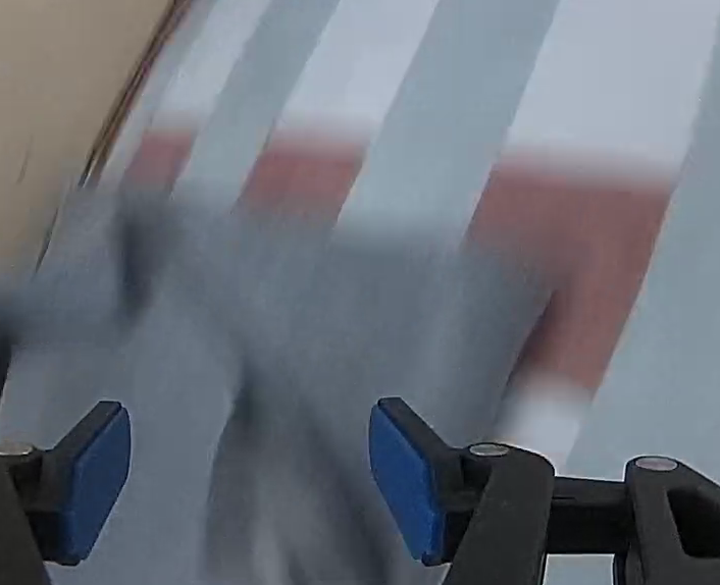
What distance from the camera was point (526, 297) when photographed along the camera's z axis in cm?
18.5

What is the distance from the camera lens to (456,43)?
232 millimetres

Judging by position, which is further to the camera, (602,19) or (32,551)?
(602,19)

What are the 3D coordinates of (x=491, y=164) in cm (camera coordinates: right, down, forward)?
(3.7, -3.5, 20.8)

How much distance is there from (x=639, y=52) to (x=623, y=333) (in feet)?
0.251

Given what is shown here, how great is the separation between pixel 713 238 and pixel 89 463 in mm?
136

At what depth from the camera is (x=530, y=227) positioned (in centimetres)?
19.2

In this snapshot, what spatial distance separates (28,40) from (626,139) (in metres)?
0.324

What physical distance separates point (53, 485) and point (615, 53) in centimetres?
17.5

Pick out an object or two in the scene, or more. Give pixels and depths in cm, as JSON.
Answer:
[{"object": "striped rug", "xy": [715, 29], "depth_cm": 17.2}]

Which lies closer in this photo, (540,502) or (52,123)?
(540,502)

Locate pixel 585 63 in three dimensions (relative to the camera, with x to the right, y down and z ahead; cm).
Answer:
(6.4, -6.2, 19.6)

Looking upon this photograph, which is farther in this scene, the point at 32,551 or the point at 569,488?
the point at 569,488

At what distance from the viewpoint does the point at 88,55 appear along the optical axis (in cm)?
38.9

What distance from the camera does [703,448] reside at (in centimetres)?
14.4

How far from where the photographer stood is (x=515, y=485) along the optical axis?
0.091m

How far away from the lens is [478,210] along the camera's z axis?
205mm

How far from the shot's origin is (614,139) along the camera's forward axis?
0.603 ft
